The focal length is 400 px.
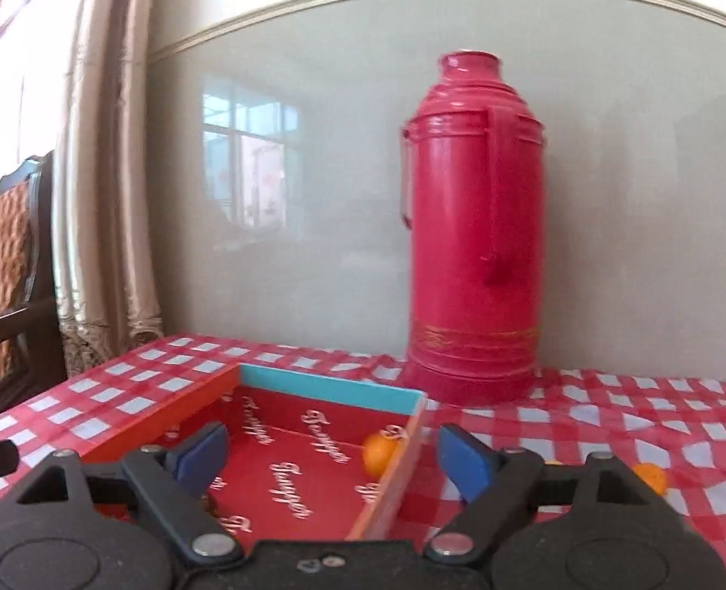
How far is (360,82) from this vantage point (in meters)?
0.51

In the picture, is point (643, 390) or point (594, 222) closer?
point (643, 390)

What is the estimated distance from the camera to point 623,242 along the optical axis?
438mm

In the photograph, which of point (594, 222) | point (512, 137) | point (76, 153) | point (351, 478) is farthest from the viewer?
point (76, 153)

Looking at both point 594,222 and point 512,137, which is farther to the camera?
point 594,222

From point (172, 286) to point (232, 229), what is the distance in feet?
0.57

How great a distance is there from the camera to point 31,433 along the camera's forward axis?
0.28 metres

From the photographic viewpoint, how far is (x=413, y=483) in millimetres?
266

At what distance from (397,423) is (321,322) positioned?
0.31m

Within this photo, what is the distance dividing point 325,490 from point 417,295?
0.22 meters

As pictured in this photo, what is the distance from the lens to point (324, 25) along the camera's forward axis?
513 mm

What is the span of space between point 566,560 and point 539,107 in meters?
0.53

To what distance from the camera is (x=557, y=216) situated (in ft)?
1.52

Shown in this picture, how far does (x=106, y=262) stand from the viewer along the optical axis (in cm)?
59.3

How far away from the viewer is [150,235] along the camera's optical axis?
681 mm

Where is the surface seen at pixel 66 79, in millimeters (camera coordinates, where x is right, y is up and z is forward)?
(-518, 410, 505)

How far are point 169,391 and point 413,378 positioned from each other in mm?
270

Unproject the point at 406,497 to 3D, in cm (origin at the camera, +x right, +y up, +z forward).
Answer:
(3.2, -13.7, 25.0)

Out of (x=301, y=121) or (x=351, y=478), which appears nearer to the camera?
(x=351, y=478)

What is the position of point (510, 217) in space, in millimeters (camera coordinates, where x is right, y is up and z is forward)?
(123, 66, 318)

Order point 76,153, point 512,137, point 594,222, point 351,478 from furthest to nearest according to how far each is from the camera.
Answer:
point 76,153
point 594,222
point 512,137
point 351,478

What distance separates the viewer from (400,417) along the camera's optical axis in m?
0.29

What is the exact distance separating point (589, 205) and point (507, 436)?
31.2 centimetres
